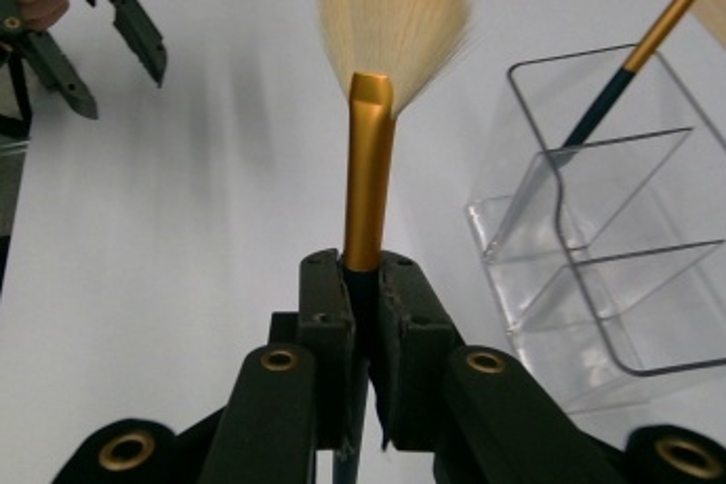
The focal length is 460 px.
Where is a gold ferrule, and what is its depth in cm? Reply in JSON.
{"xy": [373, 121], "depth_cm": 8.0}
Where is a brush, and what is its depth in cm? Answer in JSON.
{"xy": [394, 38], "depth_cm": 7.8}
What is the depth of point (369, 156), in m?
0.08
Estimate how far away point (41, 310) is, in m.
0.28
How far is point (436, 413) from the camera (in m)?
0.07
